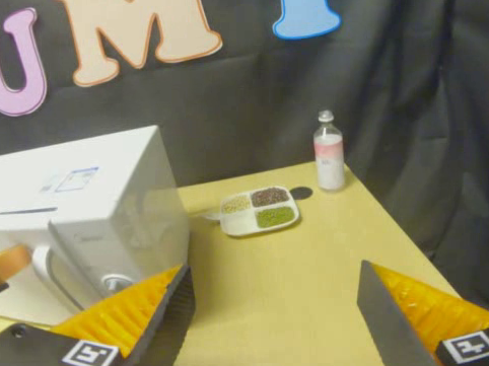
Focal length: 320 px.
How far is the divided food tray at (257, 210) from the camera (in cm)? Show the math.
True span: about 16.0 cm
Opposite edges: (219, 219), (295, 203)
Span in pixels = sqrt((295 - 219)^2 + (219 - 203)^2) = 78 px
Distance from the camera = focal length * true span / span in pixels = 320 * 16.0 / 78 = 65.6 cm
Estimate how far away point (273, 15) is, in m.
0.676
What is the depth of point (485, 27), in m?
0.602
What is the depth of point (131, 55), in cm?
66.3
